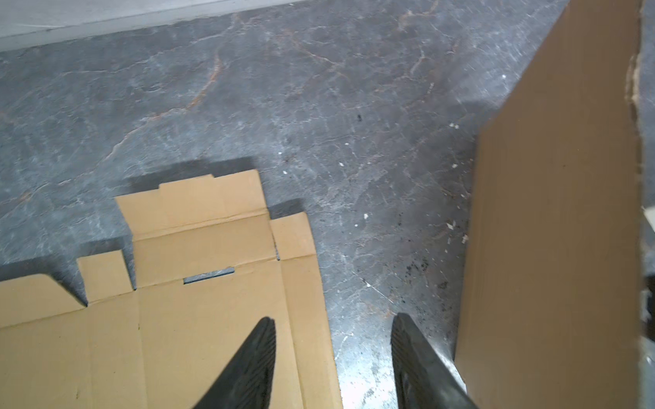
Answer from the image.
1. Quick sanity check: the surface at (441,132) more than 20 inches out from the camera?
No
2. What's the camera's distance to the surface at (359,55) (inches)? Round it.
14
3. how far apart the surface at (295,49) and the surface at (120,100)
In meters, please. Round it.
0.23
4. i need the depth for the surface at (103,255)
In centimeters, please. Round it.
30
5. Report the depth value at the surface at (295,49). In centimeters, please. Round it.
34
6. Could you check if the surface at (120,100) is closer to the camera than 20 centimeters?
No
